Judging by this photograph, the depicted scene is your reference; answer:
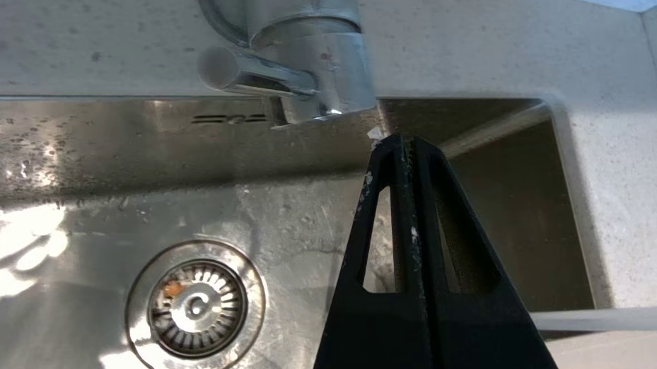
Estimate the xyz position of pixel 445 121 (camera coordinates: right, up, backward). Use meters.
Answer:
(0.094, 0.051, -0.364)

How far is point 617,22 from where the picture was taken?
0.415 metres

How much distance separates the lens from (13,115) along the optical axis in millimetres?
217

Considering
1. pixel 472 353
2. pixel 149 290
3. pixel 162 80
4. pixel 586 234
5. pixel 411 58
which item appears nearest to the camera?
pixel 472 353

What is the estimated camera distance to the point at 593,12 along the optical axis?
399 millimetres

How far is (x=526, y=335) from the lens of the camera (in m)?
0.076

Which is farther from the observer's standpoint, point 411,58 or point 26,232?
point 26,232

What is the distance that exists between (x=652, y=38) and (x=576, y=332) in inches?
12.21

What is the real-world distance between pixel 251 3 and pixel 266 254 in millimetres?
304

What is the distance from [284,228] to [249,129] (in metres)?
0.185

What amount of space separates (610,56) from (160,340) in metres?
0.469

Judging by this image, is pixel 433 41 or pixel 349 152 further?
pixel 349 152

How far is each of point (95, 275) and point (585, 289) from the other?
0.390 metres

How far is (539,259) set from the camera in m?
0.373

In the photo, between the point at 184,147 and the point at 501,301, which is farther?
the point at 184,147

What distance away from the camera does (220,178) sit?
1.357ft

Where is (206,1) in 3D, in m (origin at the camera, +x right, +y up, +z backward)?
(-0.060, 0.091, -0.231)

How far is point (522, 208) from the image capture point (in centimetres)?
38.1

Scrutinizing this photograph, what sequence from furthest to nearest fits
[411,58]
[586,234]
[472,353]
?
[586,234], [411,58], [472,353]

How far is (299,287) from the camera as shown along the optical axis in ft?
1.509

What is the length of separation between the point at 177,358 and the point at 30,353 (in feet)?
0.339

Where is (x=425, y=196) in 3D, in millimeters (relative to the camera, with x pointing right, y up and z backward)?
(22, -3, -101)

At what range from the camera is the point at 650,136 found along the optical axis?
16.06 inches
